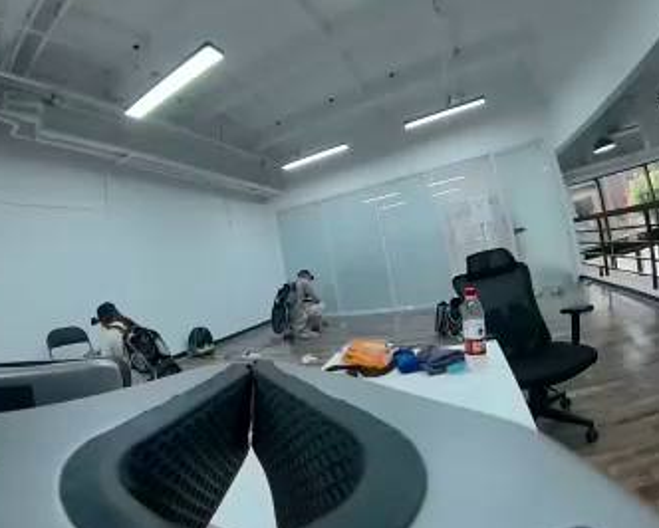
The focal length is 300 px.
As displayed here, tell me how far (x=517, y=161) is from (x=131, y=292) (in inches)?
257.62

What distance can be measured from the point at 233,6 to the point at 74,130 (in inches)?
93.29

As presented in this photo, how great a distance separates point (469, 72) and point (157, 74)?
4.90 metres

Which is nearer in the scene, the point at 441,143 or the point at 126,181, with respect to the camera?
the point at 126,181

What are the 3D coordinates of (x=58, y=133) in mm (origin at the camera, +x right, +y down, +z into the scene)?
(-2989, -1407, 2270)

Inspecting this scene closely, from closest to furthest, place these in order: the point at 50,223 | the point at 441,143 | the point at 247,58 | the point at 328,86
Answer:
the point at 50,223, the point at 247,58, the point at 328,86, the point at 441,143

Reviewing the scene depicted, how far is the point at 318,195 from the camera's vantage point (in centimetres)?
638.1

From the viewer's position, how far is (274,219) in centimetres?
689.5

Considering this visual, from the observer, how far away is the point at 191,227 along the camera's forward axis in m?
4.69

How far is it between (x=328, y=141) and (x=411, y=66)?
234.1 centimetres

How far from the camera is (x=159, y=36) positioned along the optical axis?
2372 millimetres

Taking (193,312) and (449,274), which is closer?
(193,312)

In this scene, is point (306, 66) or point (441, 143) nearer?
point (306, 66)

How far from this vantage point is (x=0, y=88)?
1.55 meters

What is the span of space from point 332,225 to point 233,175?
7.502ft

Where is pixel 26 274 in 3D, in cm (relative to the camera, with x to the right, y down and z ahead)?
(-333.0, 26.7, 232.0)

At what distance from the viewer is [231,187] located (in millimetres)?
5628

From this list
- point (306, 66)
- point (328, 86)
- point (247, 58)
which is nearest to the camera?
point (247, 58)

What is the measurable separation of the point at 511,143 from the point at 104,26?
20.642 ft

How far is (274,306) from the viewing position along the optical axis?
5.01 m

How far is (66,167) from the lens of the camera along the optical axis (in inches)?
109.63

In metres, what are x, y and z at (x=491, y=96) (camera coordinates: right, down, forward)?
(3.132, -2.913, 4.938)

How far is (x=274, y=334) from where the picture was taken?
5.41 meters
